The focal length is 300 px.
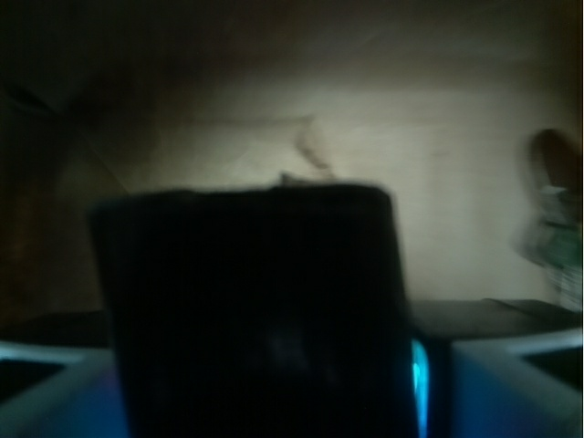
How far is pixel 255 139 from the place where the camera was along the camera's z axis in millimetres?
94

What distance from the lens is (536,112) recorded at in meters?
0.088

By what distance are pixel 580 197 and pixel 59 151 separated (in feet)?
0.569

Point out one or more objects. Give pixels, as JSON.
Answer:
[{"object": "black box", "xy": [246, 309]}]

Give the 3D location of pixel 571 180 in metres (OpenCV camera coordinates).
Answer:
(0.095, -0.014, 0.087)

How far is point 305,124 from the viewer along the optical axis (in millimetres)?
93

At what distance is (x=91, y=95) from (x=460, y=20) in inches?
4.58

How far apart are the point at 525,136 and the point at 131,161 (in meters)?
0.126

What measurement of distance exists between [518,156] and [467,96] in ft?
0.082

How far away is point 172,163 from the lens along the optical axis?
9.6cm

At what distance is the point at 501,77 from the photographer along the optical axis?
0.285 ft

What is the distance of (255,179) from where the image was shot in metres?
0.095

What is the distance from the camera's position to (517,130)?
0.089 metres

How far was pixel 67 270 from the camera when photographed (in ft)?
0.324

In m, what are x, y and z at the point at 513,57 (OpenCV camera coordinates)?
(0.072, -0.051, 0.084)
